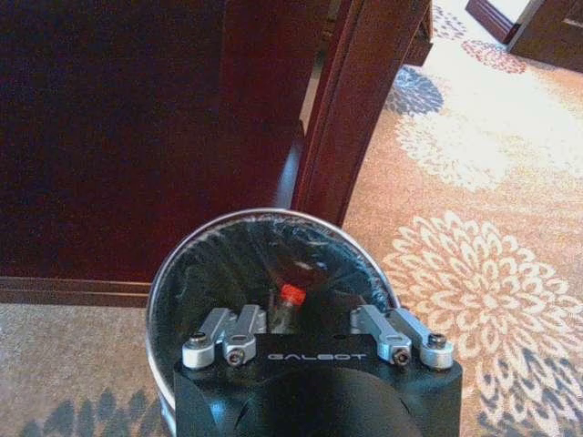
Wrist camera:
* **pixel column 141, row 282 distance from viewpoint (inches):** 20.3
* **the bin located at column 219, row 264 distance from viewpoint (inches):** 15.2
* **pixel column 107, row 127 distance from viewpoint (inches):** 27.2
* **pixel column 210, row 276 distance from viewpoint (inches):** 15.0
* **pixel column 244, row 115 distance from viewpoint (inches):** 31.1
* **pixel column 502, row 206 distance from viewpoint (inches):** 35.3
